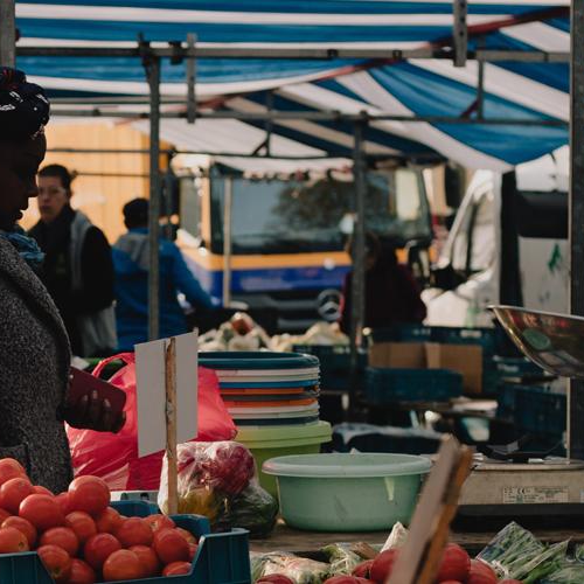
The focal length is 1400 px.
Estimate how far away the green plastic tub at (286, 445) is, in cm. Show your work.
Edges: (234, 439), (332, 439)
Real span ≈ 24.4 cm
Apparent span = 332 − 234 = 98 px
Distance from the camera = focal length × real span / apparent span = 1400 × 24.4 / 98 = 348.6 cm
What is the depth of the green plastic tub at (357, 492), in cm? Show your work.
Edges: (261, 468), (431, 468)
Real span ≈ 36.4 cm
Apparent span = 431 − 261 = 170 px
Distance from the camera = focal length × real span / apparent span = 1400 × 36.4 / 170 = 299.8 cm
